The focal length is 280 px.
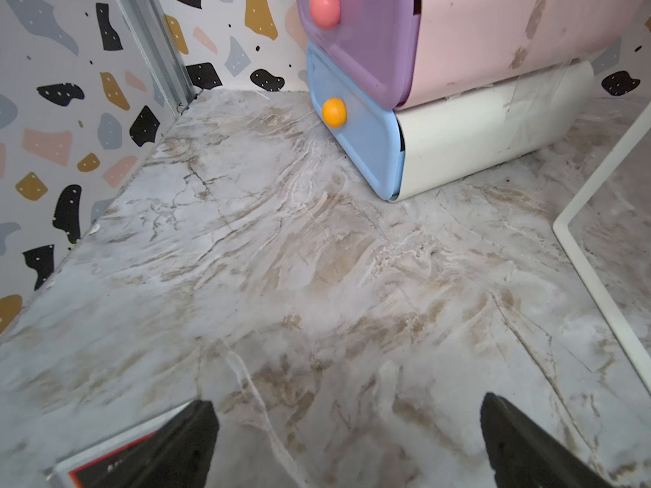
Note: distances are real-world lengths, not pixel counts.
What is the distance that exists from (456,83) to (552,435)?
20.0cm

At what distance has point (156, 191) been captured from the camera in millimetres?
286

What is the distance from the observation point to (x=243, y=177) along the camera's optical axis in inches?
11.44

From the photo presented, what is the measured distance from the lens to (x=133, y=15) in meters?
0.365

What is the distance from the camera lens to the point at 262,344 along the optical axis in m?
0.181

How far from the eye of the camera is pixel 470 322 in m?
0.175

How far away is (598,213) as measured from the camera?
0.222 meters

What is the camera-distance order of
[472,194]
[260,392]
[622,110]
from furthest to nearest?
[622,110] → [472,194] → [260,392]

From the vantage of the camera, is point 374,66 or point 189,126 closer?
point 374,66

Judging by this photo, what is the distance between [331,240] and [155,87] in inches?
14.15

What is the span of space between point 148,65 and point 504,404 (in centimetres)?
50.5

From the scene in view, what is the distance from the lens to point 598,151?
27.3cm

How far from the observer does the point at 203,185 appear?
0.940 ft

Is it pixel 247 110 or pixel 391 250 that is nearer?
pixel 391 250

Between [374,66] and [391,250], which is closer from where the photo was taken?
[374,66]

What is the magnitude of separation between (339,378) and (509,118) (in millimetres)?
221

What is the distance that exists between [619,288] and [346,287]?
0.194 m

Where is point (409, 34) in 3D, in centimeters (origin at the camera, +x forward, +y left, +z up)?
(14.8, -4.5, 10.4)

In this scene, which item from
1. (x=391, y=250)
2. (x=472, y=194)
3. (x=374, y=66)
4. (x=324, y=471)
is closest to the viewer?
(x=324, y=471)

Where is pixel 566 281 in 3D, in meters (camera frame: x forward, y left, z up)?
(0.186, -0.175, -0.026)

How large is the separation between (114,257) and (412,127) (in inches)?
9.81

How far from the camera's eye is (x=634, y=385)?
143 mm

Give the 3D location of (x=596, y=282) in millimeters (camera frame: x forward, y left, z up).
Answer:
(181, -194, -25)
